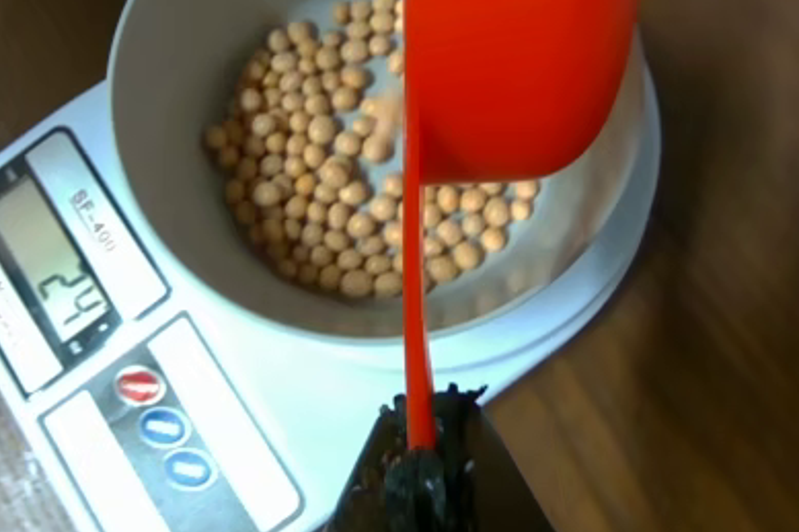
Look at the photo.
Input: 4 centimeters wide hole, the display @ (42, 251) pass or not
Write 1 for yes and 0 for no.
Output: 1
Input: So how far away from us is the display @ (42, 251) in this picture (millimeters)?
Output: About 206 millimeters
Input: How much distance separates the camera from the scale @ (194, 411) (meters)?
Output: About 0.194 meters
